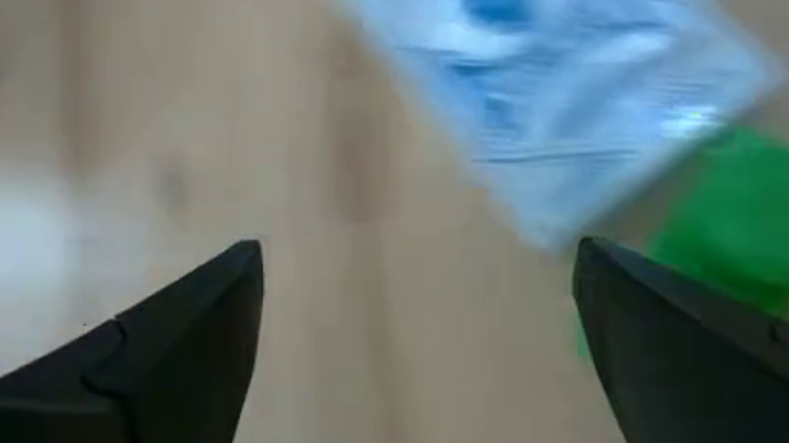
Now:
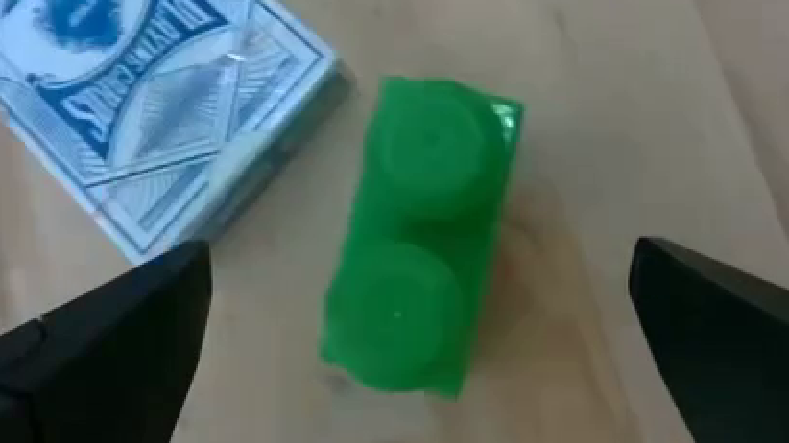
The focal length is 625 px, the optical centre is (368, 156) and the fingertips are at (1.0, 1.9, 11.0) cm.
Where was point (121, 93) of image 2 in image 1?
[538, 78]
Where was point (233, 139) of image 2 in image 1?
[656, 141]
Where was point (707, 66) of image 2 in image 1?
out of view
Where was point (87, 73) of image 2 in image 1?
[504, 56]
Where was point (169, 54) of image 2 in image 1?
[596, 48]
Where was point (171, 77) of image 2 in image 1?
[595, 71]
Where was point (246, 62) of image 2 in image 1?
[680, 67]
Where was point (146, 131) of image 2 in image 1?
[559, 118]
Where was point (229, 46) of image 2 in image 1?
[665, 49]
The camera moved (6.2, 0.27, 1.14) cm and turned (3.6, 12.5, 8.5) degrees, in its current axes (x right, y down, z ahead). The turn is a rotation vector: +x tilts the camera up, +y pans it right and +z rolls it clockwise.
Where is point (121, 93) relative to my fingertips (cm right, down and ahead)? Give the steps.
Same point in image 1: (538, 78)
Lens distortion: small
Without the rotation = (538, 78) rotated by (-3.6, -12.5, -8.5) degrees = (388, 106)
Shift in x = 388 − 121 = 267 px
Pixels from centre = 388 − 368 = 20 px
Depth = (focal length × move right − pixels from centre × move ahead) / shift = (625 × 6.2 − 20 × 1.14) / 267 = (3875 − 22.8) / 267 = 3852.2 / 267 = 14.4 cm
Right of the camera = (x − centre x) × depth / focal length = (121 − 368) × 14.4 / 625 = -5.7 cm
Down from the camera = (y − centre y) × depth / focal length = (93 − 156) × 14.4 / 625 = -1.5 cm
Offset = (right, down, depth) − fingertips = (-5.7, -1.5, 14.4) − (1.0, 1.9, 11.0) = (-6.7, -3.4, 3.4) cm
Between the fingers? no
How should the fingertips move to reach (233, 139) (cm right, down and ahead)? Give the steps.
Same point in image 1: (656, 141)
Lens distortion: small
Without the rotation = (656, 141) rotated by (-3.6, -12.5, -8.5) degrees = (502, 150)
Shift in x = 502 − 233 = 269 px
Pixels from centre = 502 − 368 = 134 px
Depth = (focal length × move right − pixels from centre × move ahead) / shift = (625 × 6.2 − 134 × 1.14) / 269 = (3875 − 152.76) / 269 = 3722.24 / 269 = 13.8 cm
Right of the camera = (x − centre x) × depth / focal length = (233 − 368) × 13.8 / 625 = -3.0 cm
Down from the camera = (y − centre y) × depth / focal length = (139 − 156) × 13.8 / 625 = -0.4 cm
Offset = (right, down, depth) − fingertips = (-3.0, -0.4, 13.8) − (1.0, 1.9, 11.0) = (-4.0, -2.3, 2.8) cm
Between the fingers? no
